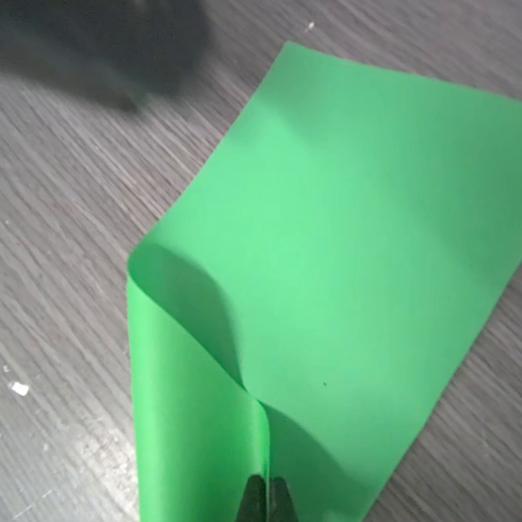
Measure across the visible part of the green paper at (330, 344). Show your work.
Physical span ≈ 10.2 cm
Edges: (147, 235), (433, 406)
Apparent span = sqrt((433 - 147)^2 + (406 - 235)^2) = 333 px
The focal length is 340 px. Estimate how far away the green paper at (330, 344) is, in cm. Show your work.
Distance from the camera = focal length * physical span / apparent span = 340 * 10.2 / 333 = 10.4 cm
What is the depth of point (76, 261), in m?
0.12
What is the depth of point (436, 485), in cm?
9.3
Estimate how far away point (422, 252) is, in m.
0.10
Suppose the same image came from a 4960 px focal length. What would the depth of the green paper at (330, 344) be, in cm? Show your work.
Distance from the camera = focal length * physical span / apparent span = 4960 * 10.2 / 333 = 151.9 cm
